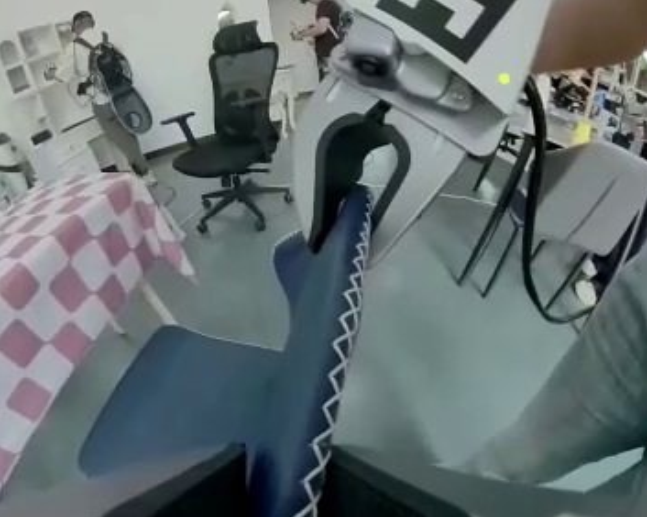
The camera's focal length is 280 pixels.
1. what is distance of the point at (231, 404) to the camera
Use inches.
17.2 inches
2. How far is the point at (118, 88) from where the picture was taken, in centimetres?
199.2 centimetres
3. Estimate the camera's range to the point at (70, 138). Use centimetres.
193.7 centimetres
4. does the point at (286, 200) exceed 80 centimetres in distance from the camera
yes
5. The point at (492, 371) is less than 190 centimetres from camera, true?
yes
